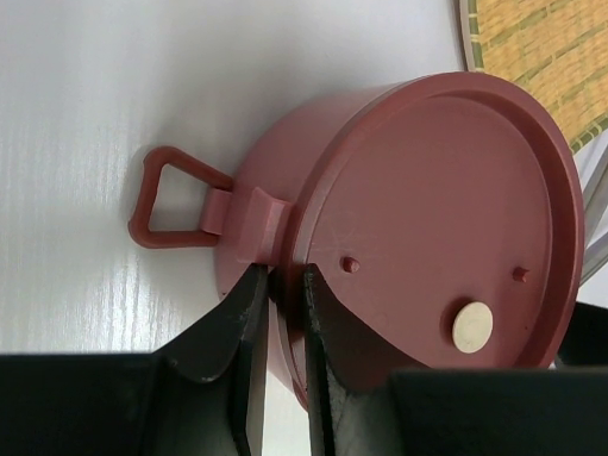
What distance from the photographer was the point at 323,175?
0.454ft

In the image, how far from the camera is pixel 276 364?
153mm

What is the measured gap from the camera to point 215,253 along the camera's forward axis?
0.194 metres

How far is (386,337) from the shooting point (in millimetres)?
172

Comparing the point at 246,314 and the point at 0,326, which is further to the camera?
the point at 0,326

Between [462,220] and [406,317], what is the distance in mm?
43

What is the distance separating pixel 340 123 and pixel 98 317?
0.113 m

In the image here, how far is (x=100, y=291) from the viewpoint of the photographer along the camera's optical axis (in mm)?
169

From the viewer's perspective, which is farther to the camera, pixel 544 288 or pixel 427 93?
pixel 544 288

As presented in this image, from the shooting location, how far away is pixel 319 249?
152 millimetres

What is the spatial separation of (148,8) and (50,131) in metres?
0.056

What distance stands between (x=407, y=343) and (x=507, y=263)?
5.7cm

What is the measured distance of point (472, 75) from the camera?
16.1cm

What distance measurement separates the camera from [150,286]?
0.594ft

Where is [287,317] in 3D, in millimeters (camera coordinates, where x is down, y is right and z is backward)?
(27, -5, -139)

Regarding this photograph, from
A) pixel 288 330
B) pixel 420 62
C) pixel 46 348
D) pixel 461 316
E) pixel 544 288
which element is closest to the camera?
pixel 288 330

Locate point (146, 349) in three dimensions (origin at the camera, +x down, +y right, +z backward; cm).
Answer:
(4.9, -6.3, -18.4)

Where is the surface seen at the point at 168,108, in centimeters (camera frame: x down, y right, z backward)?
(-4.5, -5.2, -17.4)

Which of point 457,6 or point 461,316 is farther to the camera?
point 457,6

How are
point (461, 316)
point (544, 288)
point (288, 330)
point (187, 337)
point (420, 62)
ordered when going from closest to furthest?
point (187, 337) → point (288, 330) → point (461, 316) → point (544, 288) → point (420, 62)

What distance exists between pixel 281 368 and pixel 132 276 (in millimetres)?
69

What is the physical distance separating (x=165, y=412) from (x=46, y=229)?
0.136 meters

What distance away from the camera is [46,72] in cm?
14.6
